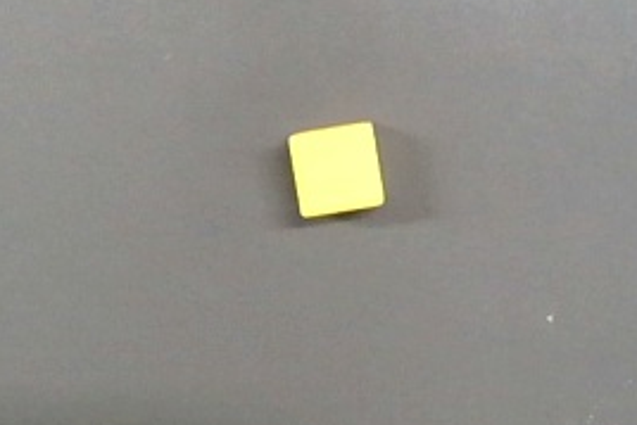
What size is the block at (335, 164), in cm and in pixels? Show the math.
True span ≈ 5.2 cm
Endpoints: (329, 126), (344, 213)
Span in pixels = √((344 − 329)² + (213 − 126)²) = 88 px
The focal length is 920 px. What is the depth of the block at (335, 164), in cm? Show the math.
Distance = focal length × true span / span in pixels = 920 × 5.2 / 88 = 54.4 cm
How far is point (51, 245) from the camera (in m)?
0.612
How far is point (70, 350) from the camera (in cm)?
62.0
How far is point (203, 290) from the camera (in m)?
0.609
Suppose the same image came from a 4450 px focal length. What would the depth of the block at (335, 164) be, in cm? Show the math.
Distance = focal length × true span / span in pixels = 4450 × 5.2 / 88 = 263.0 cm
